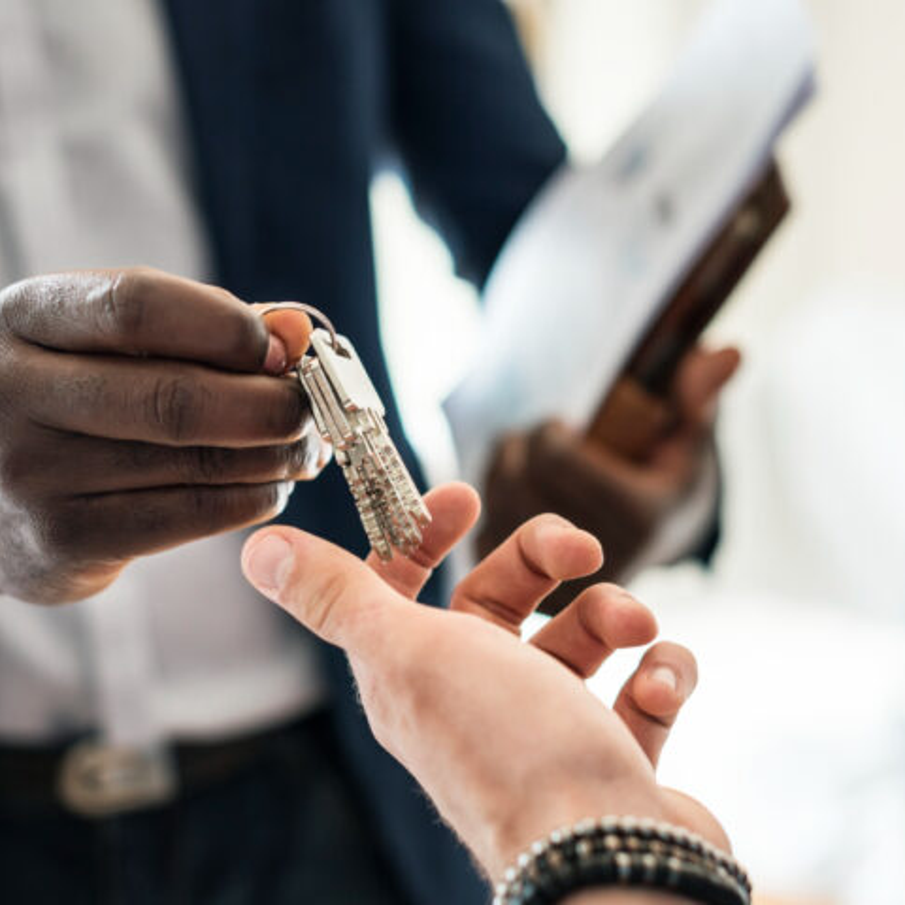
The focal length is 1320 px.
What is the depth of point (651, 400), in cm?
51.5
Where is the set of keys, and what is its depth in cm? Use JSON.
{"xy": [361, 440], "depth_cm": 33.4}
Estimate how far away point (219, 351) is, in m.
0.319
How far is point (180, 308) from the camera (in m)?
0.316
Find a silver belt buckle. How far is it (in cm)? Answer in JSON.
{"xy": [115, 779], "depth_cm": 56.4}
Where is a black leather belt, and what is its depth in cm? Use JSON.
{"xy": [119, 770], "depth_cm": 56.8}
